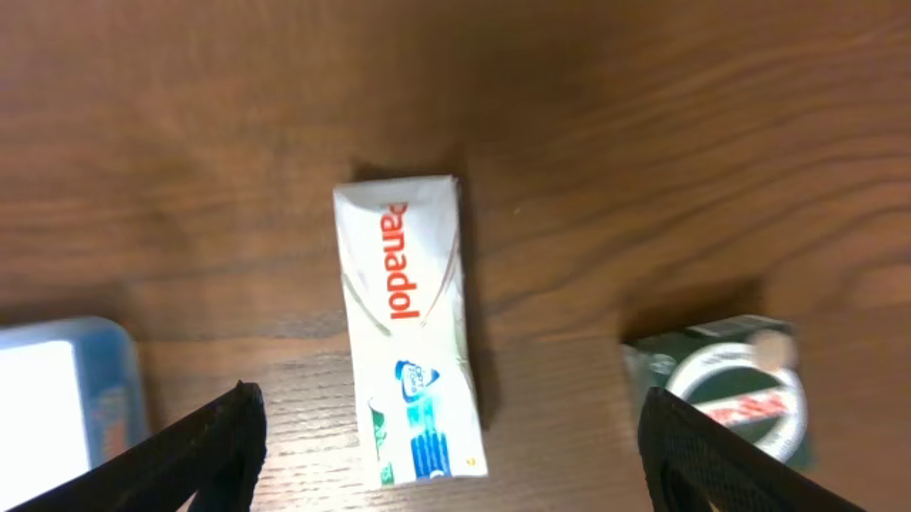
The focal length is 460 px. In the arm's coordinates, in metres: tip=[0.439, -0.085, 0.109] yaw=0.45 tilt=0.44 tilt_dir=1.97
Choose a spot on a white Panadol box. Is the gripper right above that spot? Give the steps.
White Panadol box: pixel (396, 214)
Going straight down, the gripper lands at: (446, 347)
Error right in the picture ≈ -0.020 m
Error up in the picture ≈ 0.052 m
Picture right, in the arm's axes = (cos(yaw), sin(yaw)) = (cos(0.45), sin(0.45)) = (0.900, 0.435)
Picture up, in the arm's axes = (-sin(yaw), cos(yaw)) = (-0.435, 0.900)
Move = error right * picture right + error up * picture up = -0.020 * (0.900, 0.435) + 0.052 * (-0.435, 0.900) = (-0.041, 0.038) m
Target = tip + move = (0.439, -0.085) + (-0.041, 0.038) = (0.398, -0.047) m
Length of the move = sqrt((-0.041)^2 + 0.038^2) = 0.056 m
Lined up (within 0.02 m)? 0.056 >= 0.02, so no
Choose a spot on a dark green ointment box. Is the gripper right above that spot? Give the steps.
Dark green ointment box: pixel (722, 363)
Going straight down, the gripper lands at: (446, 347)
Error right in the picture ≈ 0.111 m
Error up in the picture ≈ -0.008 m
Picture right, in the arm's axes = (cos(yaw), sin(yaw)) = (cos(0.45), sin(0.45)) = (0.900, 0.435)
Picture up, in the arm's axes = (-sin(yaw), cos(yaw)) = (-0.435, 0.900)
Move = error right * picture right + error up * picture up = 0.111 * (0.900, 0.435) + (-0.008) * (-0.435, 0.900) = (0.103, 0.041) m
Target = tip + move = (0.439, -0.085) + (0.103, 0.041) = (0.542, -0.044) m
Length of the move = sqrt(0.103^2 + 0.041^2) = 0.111 m
Lined up (within 0.02 m)? 0.111 >= 0.02, so no
